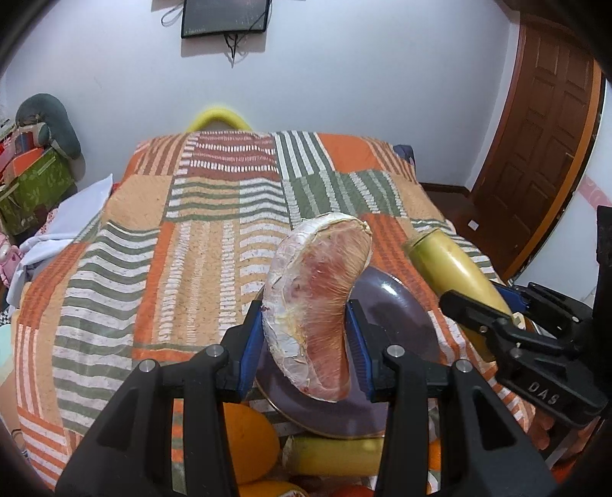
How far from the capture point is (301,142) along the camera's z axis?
507mm

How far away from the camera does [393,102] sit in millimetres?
1170

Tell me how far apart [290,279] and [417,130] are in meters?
1.67

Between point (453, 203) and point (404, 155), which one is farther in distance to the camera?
point (453, 203)

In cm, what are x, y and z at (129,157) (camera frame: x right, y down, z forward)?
(-101.2, -50.5, 98.1)

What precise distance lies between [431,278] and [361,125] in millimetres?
1357

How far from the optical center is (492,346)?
9.1cm

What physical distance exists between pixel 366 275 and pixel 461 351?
15.7 cm

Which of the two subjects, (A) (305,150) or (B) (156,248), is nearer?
(B) (156,248)

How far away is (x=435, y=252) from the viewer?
146 mm

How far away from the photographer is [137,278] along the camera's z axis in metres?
0.22

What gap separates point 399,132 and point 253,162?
1287 mm

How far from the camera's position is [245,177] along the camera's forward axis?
405 millimetres

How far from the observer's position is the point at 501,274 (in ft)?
3.84

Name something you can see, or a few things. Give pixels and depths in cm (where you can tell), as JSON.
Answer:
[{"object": "striped patchwork blanket", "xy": [184, 236], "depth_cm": 29.1}, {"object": "peeled pink pomelo segment", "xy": [316, 306], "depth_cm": 10.9}, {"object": "dark purple plate", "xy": [398, 328], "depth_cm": 22.8}, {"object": "wooden door", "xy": [534, 125]}]

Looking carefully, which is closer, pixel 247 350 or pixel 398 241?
pixel 247 350

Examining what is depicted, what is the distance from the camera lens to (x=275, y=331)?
0.10 m

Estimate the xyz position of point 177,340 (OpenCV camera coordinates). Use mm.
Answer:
(-123, 89, 185)
